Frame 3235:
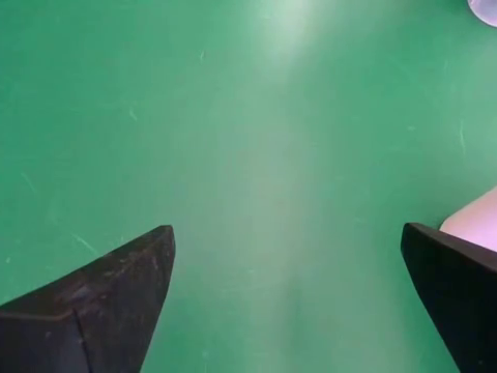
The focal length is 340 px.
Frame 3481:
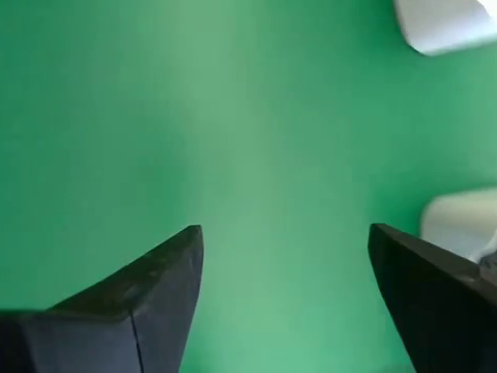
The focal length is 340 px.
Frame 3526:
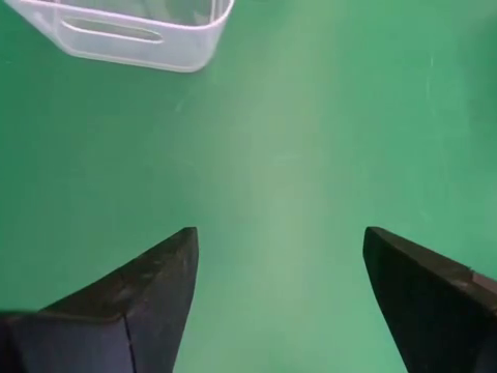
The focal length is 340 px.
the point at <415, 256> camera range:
84 mm
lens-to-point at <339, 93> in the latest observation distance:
287 mm
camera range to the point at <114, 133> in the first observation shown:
200 mm
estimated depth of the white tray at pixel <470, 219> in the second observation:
241 mm
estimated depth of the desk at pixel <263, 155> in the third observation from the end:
205 mm
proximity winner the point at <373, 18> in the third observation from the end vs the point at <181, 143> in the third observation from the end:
the point at <181, 143> in the third observation from the end
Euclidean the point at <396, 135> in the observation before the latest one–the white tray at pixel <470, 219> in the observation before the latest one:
87 mm
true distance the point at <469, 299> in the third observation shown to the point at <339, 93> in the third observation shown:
247 mm
